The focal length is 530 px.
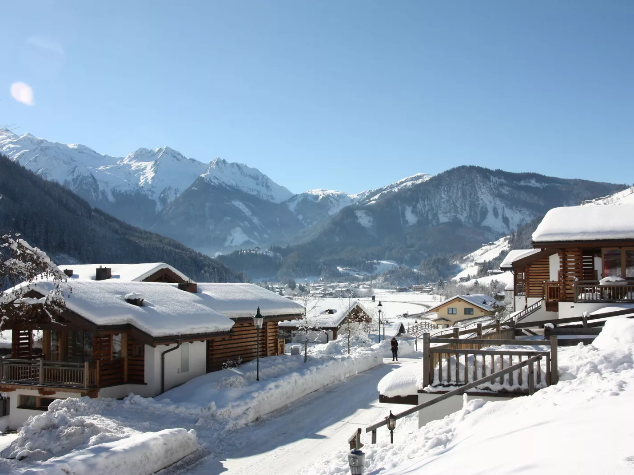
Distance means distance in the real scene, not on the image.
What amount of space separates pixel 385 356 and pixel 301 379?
16.4 m

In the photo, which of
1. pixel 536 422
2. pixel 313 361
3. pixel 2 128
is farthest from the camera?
pixel 313 361

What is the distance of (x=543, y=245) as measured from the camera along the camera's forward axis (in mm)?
22315

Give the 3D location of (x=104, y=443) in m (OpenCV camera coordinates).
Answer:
(-5.29, 5.14, 13.30)

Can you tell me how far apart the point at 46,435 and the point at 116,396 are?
5313 mm

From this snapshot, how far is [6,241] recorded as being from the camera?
10.8 m

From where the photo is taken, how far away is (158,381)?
65.0 feet

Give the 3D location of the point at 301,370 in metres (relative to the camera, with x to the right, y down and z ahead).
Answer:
(-0.70, 6.04, 24.16)

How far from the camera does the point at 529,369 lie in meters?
9.77

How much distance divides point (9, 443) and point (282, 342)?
15695 millimetres

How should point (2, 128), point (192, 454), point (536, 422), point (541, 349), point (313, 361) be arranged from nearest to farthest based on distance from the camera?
1. point (536, 422)
2. point (2, 128)
3. point (541, 349)
4. point (192, 454)
5. point (313, 361)

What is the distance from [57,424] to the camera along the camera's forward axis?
14576 millimetres

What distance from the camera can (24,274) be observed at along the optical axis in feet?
35.4

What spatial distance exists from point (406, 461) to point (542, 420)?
2370mm

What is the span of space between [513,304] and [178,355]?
30.6 m

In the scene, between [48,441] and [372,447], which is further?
[48,441]

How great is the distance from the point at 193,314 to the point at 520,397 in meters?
15.0

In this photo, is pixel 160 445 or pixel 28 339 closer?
pixel 160 445

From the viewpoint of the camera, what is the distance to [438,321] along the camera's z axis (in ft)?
251

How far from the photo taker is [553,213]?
24.7m

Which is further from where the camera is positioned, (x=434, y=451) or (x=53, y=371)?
(x=53, y=371)

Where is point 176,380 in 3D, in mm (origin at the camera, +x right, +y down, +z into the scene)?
(-5505, 5605, 20866)

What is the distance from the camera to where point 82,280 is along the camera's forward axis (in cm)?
2241
